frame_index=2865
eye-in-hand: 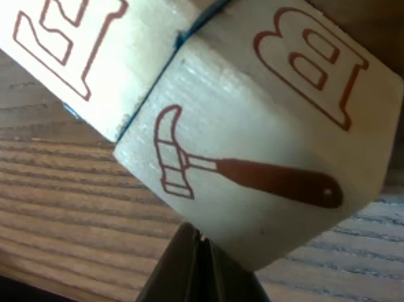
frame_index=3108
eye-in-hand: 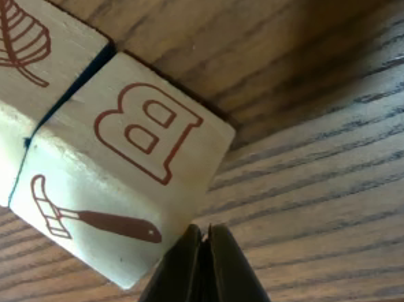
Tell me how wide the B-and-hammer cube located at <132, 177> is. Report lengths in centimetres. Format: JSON {"estimate_cm": 3.2}
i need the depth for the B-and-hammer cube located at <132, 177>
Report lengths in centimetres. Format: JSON {"estimate_cm": 8.0}
